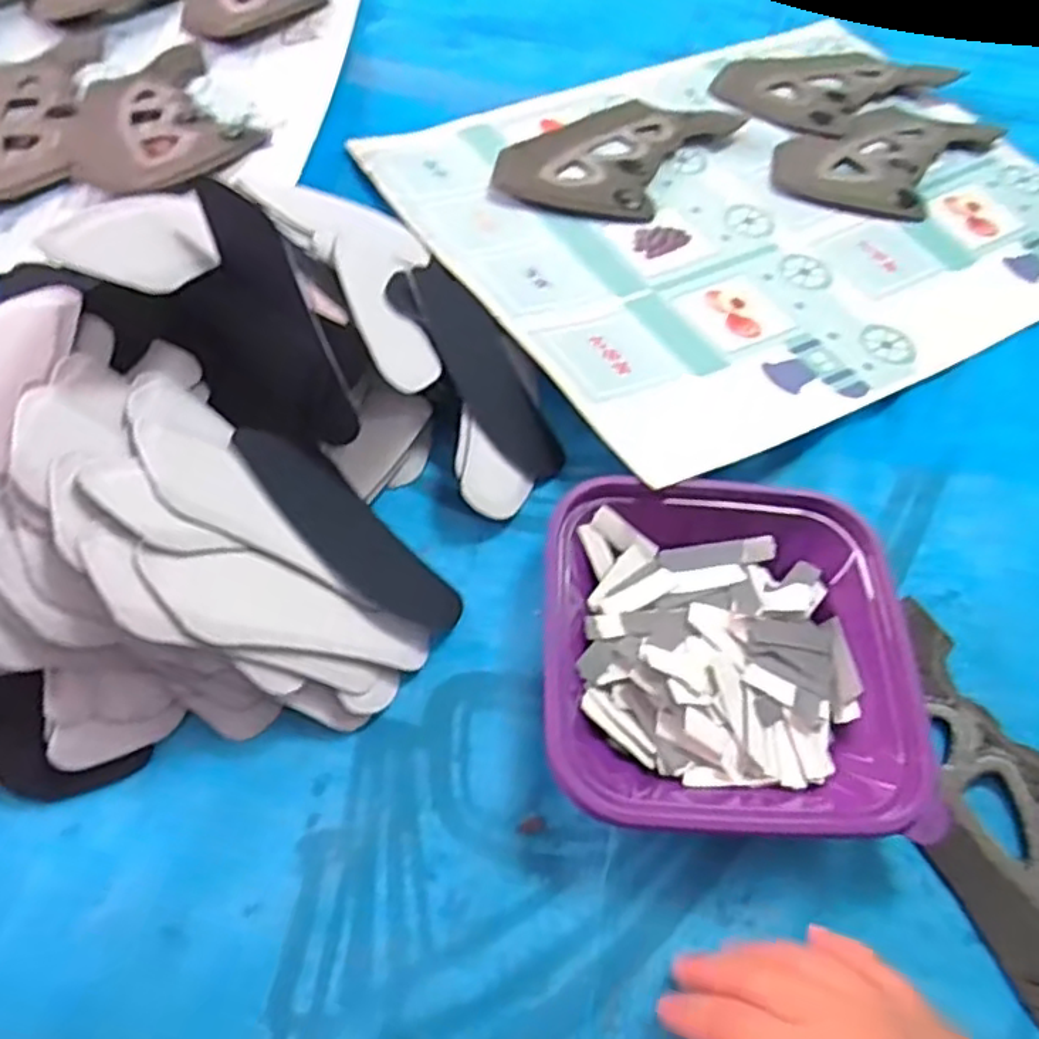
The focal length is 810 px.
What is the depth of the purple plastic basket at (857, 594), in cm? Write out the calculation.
Opposite edges: (544, 668), (918, 668)
Physical span ≈ 19.0 cm
Span in pixels = 918 - 544 = 374 px
Depth = focal length × physical span / span in pixels = 810 × 19.0 / 374 = 41.1 cm
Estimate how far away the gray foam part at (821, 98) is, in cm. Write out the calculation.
Opposite edges: (710, 90), (962, 74)
Physical span ≈ 23.0 cm
Span in pixels = √((962 - 710)² + (90 - 74)²) = 253 px
Depth = focal length × physical span / span in pixels = 810 × 23.0 / 253 = 73.6 cm
